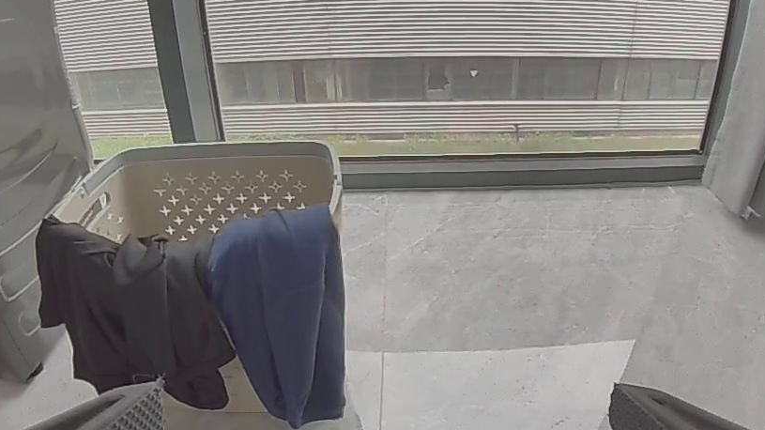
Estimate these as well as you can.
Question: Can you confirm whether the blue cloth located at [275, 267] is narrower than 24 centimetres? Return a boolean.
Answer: true

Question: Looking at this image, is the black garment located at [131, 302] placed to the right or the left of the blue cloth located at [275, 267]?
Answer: left

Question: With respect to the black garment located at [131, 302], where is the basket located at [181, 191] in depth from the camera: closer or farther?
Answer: farther

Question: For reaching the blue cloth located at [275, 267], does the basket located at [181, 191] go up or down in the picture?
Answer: down

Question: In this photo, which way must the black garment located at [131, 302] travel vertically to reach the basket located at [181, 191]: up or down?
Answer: up

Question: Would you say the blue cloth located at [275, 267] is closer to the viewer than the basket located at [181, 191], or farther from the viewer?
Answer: closer

